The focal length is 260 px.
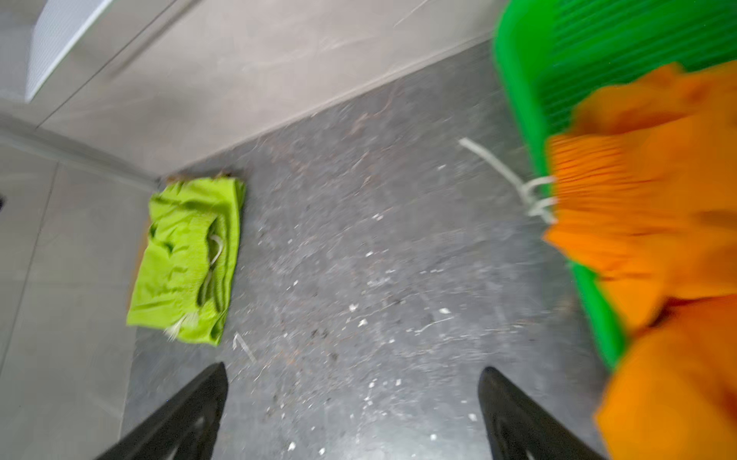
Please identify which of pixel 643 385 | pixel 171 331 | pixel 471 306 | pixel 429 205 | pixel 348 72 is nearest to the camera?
pixel 643 385

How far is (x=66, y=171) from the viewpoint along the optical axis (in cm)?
60.3

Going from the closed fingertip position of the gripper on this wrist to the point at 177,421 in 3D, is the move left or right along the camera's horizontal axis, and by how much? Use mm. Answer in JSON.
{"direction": "left", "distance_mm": 46}

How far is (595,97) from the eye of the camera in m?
0.20

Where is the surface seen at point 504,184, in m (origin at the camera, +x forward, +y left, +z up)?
(0.311, -0.181, 0.051)

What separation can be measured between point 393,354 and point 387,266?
0.346ft

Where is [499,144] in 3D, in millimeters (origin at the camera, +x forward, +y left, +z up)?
(323, -183, 100)

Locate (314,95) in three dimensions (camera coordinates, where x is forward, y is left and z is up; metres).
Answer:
(0.478, 0.073, 0.234)

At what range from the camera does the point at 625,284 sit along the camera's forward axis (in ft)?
0.50

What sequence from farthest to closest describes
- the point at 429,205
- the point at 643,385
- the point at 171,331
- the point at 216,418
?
the point at 171,331
the point at 429,205
the point at 643,385
the point at 216,418

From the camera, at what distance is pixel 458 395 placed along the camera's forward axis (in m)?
0.29

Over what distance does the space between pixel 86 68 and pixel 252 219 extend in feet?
1.11

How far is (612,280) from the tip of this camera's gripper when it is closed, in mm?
174

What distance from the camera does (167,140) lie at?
598mm

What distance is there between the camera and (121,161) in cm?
67.6

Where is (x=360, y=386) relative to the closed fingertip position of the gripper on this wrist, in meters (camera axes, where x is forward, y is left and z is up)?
(0.247, -0.010, -0.143)

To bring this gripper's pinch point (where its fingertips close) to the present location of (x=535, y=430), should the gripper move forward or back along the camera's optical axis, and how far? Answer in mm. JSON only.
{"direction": "back", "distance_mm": 29}

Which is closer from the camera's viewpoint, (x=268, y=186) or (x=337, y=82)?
(x=337, y=82)

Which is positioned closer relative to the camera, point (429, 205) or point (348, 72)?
point (429, 205)

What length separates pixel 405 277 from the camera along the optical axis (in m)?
0.34

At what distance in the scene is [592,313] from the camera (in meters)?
0.18

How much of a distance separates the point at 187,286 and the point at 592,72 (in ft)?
2.11

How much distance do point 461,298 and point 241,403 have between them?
385 millimetres

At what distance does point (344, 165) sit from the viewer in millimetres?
428

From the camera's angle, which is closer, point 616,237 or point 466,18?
point 616,237

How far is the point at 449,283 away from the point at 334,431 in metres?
0.24

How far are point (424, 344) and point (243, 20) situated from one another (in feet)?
1.53
